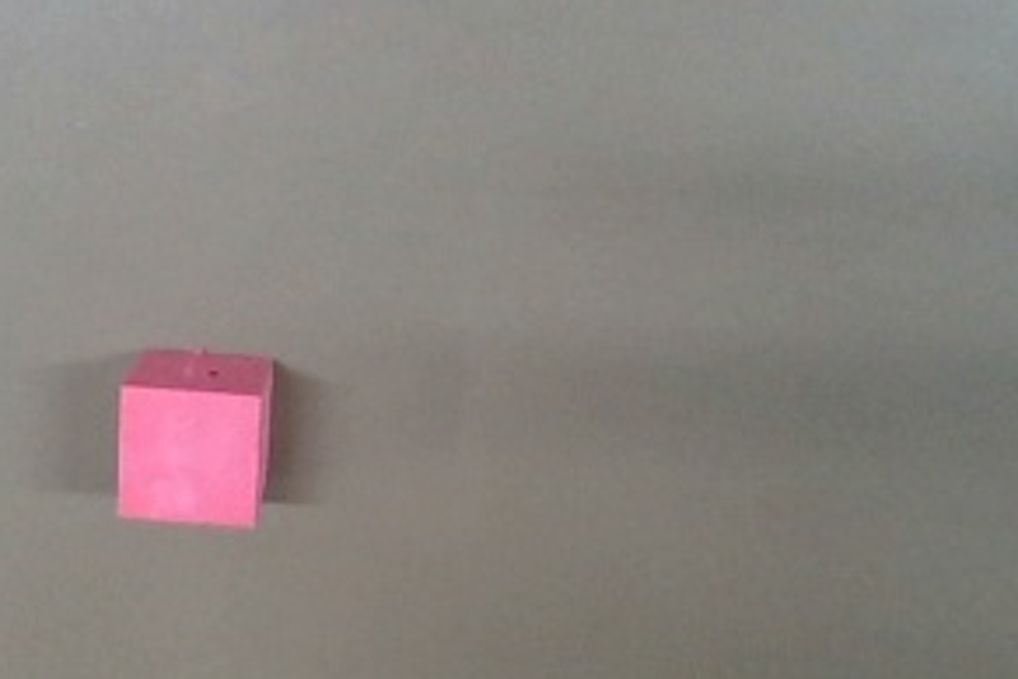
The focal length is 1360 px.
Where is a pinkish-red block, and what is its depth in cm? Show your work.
Pixel: (194, 442)
Edge pixels: (188, 521), (200, 350)
Size in pixels = √((200 - 188)² + (521 - 350)²) = 171 px
Real size ≈ 7.7 cm
Distance from the camera = focal length · real size / size in pixels = 1360 · 7.7 / 171 = 61.2 cm
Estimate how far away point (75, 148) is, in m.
0.61
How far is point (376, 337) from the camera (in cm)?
61.9
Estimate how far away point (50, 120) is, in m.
0.61
